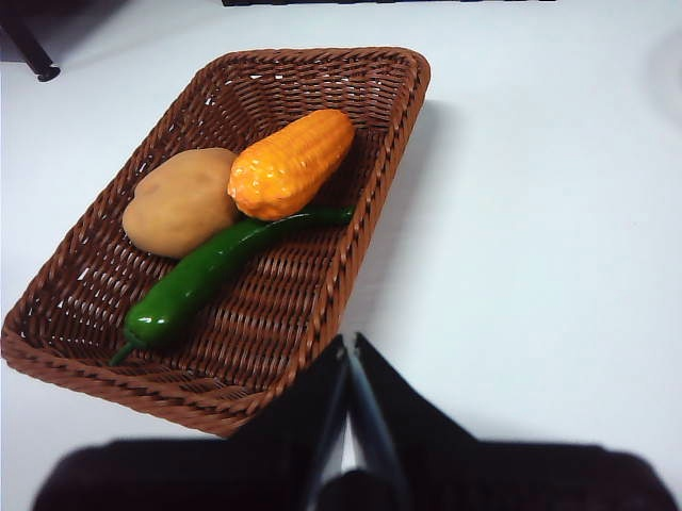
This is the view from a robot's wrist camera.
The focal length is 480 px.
Prompt: How much jaw opening does the bumpy orange-yellow corn require? (in cm)
Response: 4.7 centimeters

